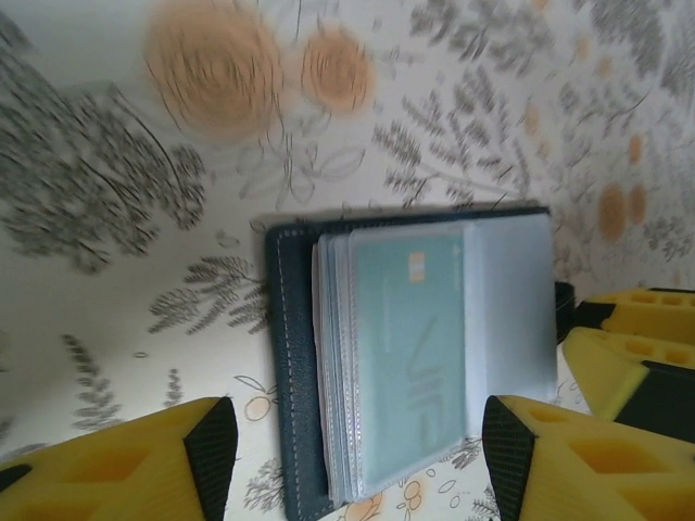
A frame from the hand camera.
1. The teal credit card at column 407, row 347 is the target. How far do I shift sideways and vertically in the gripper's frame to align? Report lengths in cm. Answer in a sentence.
The sideways and vertical offset from the gripper's axis to the teal credit card at column 407, row 347 is 1.9 centimeters right and 2.5 centimeters down.
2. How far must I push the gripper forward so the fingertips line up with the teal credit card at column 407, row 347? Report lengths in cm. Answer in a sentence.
The axial distance from the jaws to the teal credit card at column 407, row 347 is 5.7 centimeters.
